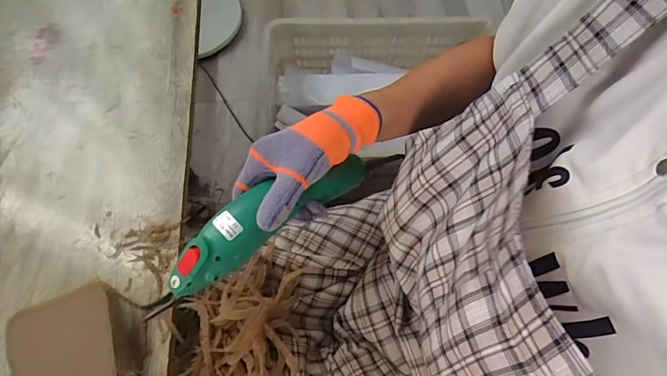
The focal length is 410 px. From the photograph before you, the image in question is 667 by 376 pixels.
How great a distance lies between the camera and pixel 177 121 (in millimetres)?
520

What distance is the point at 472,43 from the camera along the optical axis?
0.409m

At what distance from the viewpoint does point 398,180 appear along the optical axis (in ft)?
1.141

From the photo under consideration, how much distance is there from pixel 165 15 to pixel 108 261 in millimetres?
370

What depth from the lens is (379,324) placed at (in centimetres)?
41.7

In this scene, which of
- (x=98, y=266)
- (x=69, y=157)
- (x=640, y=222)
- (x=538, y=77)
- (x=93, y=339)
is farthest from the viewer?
(x=69, y=157)

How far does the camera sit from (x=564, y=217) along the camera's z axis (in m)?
0.222

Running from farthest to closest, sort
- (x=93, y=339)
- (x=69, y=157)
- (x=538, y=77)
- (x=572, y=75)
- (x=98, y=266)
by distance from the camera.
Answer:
(x=69, y=157), (x=98, y=266), (x=93, y=339), (x=538, y=77), (x=572, y=75)

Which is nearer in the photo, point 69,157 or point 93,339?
point 93,339

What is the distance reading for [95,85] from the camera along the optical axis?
1.769 feet

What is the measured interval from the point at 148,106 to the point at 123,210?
14.9 centimetres

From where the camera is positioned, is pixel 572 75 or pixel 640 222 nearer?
pixel 640 222

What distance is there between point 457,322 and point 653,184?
0.387ft

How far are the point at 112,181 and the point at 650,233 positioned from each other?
20.02 inches

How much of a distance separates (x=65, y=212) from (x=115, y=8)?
12.23 inches

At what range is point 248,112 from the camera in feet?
3.846

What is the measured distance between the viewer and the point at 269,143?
36.0 cm

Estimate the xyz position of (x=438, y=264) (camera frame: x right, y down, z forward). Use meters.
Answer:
(0.071, 0.052, 0.276)

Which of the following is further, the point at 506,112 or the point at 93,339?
the point at 93,339

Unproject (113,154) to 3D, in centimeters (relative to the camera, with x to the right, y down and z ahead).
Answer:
(-27.3, -4.2, 50.5)

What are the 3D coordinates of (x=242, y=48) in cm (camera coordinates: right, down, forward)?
(-28.0, -42.7, 124.5)

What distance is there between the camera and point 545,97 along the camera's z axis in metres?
0.233

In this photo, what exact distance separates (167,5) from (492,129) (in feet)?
1.779
